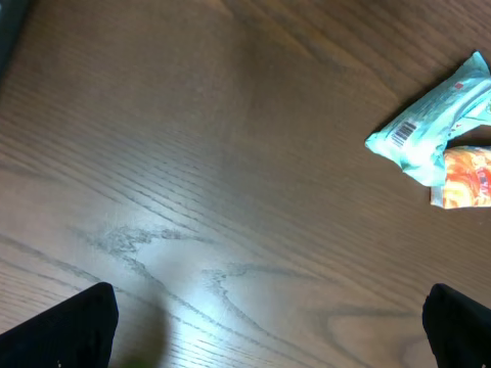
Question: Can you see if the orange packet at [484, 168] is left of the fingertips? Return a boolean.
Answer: False

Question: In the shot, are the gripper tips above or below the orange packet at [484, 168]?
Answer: Below

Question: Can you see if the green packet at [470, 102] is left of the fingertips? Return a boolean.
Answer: False

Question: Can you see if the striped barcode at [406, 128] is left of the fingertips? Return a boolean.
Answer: False

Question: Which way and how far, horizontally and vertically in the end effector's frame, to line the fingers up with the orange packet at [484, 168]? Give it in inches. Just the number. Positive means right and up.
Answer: 7.4, -1.7

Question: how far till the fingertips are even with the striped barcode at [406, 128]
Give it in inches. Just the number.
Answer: 7.9

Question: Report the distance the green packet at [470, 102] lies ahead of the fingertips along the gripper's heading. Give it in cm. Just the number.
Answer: 19.2

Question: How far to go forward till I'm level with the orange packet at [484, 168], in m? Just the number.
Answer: 0.197

